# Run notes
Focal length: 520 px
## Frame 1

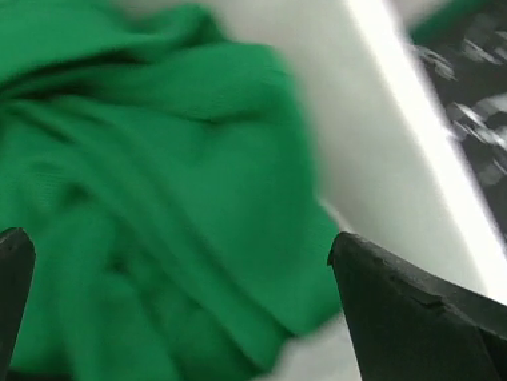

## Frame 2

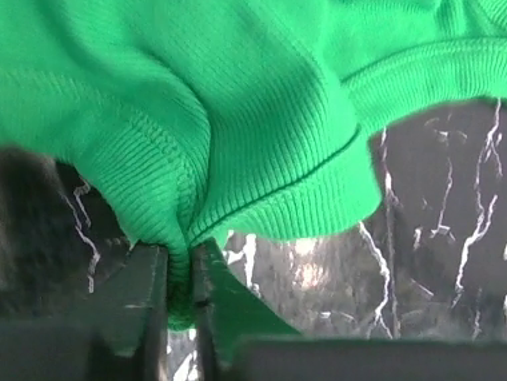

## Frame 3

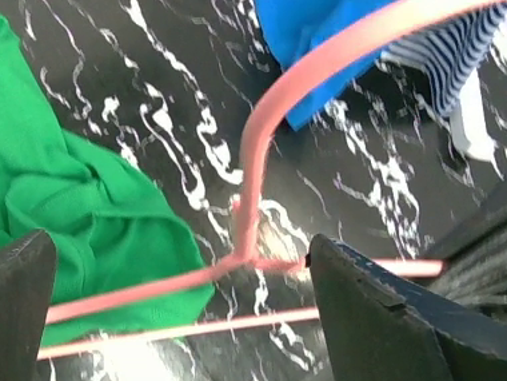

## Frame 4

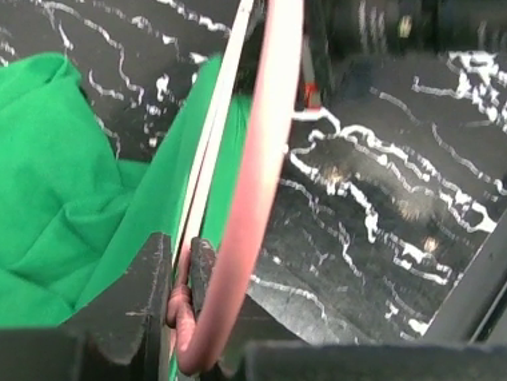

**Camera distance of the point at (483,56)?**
50.1 centimeters

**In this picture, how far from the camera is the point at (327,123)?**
45.6 centimeters

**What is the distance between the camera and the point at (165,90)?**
44.7 centimeters

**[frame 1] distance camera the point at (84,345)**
17.0 centimeters

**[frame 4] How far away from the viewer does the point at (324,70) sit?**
30.8 centimeters

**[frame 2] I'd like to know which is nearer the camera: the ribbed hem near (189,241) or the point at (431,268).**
the ribbed hem near (189,241)

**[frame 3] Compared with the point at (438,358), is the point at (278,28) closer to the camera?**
no

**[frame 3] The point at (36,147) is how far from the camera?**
37.7 centimeters

